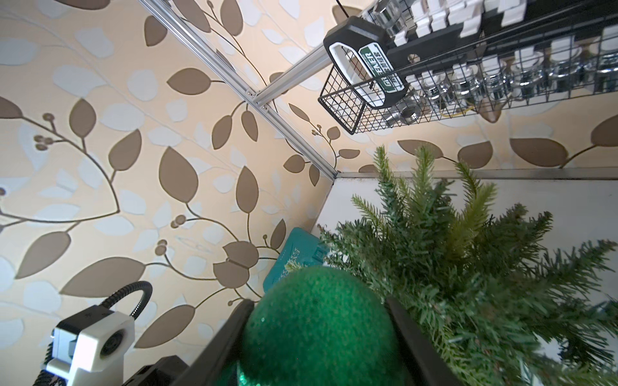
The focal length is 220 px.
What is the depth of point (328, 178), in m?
0.99
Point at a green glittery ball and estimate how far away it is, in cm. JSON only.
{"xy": [318, 335], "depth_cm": 7.0}
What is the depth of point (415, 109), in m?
0.28
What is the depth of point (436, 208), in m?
0.17
